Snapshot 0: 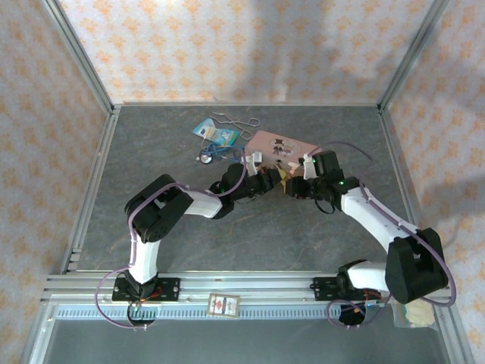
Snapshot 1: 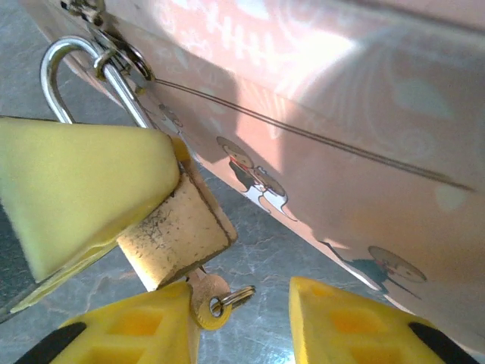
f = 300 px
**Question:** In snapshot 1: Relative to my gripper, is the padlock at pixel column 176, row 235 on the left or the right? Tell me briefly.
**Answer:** The answer is left.

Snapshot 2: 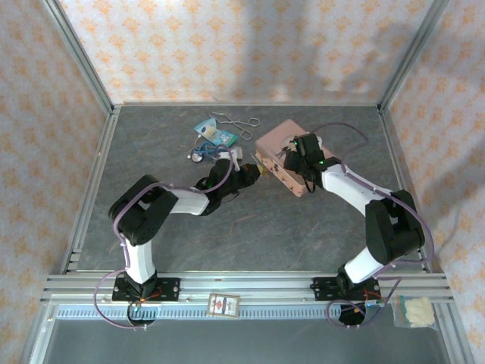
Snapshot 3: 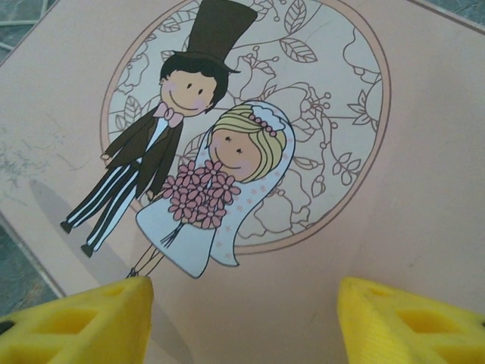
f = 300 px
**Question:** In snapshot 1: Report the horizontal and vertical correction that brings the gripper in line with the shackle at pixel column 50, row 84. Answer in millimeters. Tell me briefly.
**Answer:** Shift it 58 mm left and 60 mm up.

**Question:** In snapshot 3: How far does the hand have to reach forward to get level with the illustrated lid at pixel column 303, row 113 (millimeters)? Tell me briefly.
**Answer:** That'd be 42 mm.

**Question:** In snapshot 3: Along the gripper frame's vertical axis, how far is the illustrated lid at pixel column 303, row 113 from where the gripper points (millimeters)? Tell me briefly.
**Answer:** Roughly 46 mm up.

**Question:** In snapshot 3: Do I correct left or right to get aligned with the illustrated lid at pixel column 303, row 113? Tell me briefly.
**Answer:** Right.

